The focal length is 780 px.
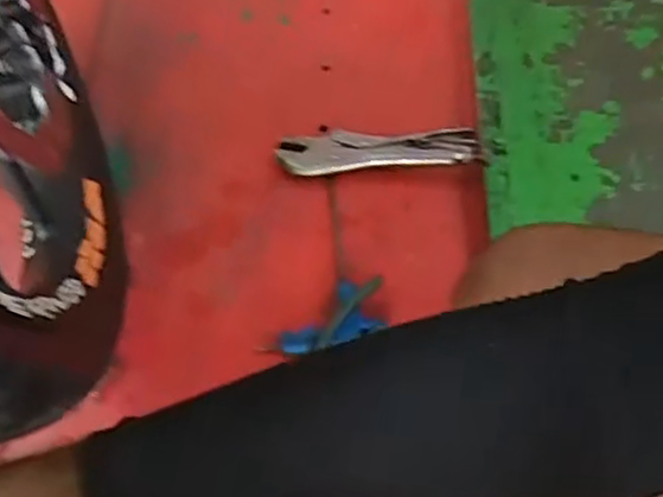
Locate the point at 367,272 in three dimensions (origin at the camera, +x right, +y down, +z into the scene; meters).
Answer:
(0.030, 0.020, 0.649)

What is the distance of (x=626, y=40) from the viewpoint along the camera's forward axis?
94.6 centimetres

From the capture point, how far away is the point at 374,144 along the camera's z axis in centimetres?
67.4

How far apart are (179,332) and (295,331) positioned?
0.09 m

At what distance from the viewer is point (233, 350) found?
1.961 ft

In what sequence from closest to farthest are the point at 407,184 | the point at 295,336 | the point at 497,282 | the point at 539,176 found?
the point at 497,282 → the point at 295,336 → the point at 407,184 → the point at 539,176

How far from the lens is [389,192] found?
668mm

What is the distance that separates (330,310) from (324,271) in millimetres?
39

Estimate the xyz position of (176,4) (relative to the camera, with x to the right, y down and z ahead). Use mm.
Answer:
(-157, -247, 791)

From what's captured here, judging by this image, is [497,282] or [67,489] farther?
[497,282]

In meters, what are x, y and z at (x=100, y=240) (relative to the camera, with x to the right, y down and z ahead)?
(-0.168, -0.006, 0.572)

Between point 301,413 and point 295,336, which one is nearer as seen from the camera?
point 301,413

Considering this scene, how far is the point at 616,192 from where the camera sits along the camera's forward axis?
2.755 feet

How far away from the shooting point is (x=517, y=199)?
828 millimetres

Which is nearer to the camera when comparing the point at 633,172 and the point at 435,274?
the point at 435,274

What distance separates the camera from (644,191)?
0.84m

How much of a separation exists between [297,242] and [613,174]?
1.316 ft

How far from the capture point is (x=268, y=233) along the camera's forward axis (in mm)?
655

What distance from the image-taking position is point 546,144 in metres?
0.87

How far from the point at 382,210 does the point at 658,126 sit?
41.0cm

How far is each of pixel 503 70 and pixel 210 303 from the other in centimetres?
49.5

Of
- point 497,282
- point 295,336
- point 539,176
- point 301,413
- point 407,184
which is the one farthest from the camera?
point 539,176

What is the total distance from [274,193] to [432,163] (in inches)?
5.46
